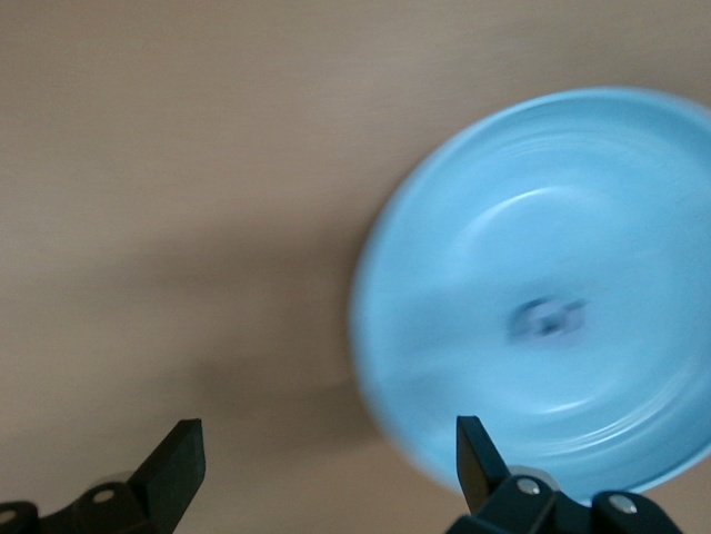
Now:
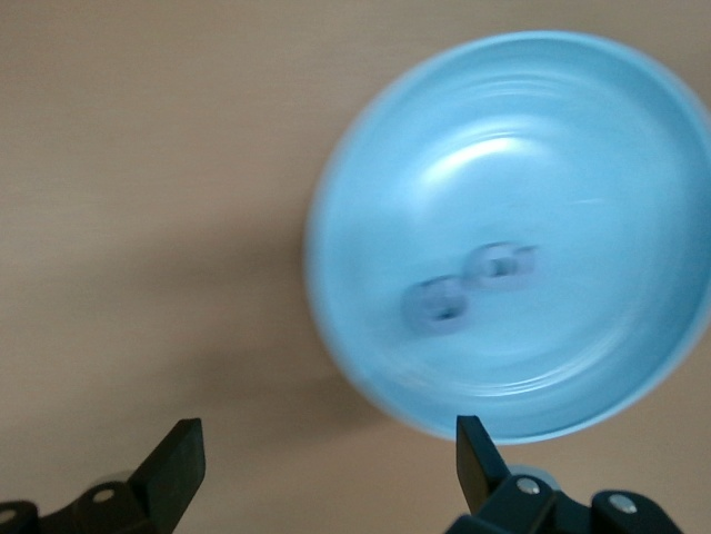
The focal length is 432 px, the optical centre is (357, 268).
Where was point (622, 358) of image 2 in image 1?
[674, 420]
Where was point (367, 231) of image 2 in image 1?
[412, 282]
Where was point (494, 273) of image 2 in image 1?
[541, 329]
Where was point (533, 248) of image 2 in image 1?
[583, 304]
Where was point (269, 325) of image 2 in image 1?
[305, 373]
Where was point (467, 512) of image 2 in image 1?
on the gripper
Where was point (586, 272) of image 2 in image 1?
[636, 328]
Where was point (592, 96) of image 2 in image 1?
[649, 151]
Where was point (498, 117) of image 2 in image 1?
[550, 170]
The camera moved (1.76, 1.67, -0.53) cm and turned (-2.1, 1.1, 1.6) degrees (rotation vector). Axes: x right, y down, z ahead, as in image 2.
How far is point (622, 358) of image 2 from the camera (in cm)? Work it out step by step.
Match in image 1: (674, 420)
Lens distortion: small
Without the rotation = (674, 420) rotated by (2.1, -1.1, -1.6) degrees = (662, 392)
Disparity in x = 662 − 622 = 40 px
Pixels from centre = 662 − 357 = 305 px
Depth = (focal length × move right − pixels from centre × move ahead) / disparity = (432 × 1.76 − 305 × (-0.53)) / 40 = (760.32 − (-161.65)) / 40 = 921.97 / 40 = 23.0 cm
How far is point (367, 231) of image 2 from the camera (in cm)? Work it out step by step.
Match in image 1: (412, 282)
Lens distortion: small
Without the rotation = (412, 282) rotated by (2.1, -1.1, -1.6) degrees = (404, 265)
Disparity in x = 404 − 367 = 37 px
Pixels from centre = 404 − 357 = 47 px
Depth = (focal length × move right − pixels from centre × move ahead) / disparity = (432 × 1.76 − 47 × (-0.53)) / 37 = (760.32 − (-24.91)) / 37 = 785.23 / 37 = 21.2 cm
